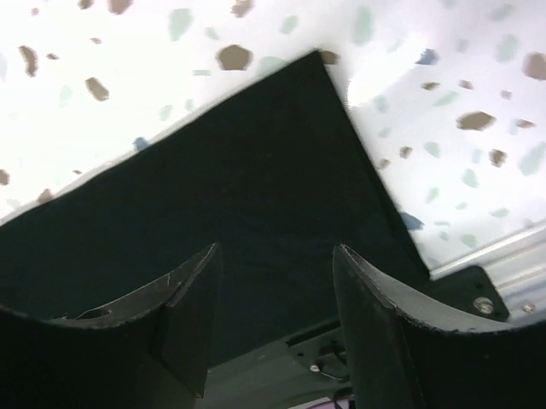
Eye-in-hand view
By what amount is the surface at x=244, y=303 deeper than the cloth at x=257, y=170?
7.6 centimetres
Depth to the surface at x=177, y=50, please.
20.8 centimetres
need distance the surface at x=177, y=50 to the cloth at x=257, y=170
9.3 centimetres
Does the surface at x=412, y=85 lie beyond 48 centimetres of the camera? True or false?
False
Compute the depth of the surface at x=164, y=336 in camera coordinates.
7.4 centimetres
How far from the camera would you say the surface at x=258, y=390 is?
39.4 centimetres
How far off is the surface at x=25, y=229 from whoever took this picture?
29.3 centimetres
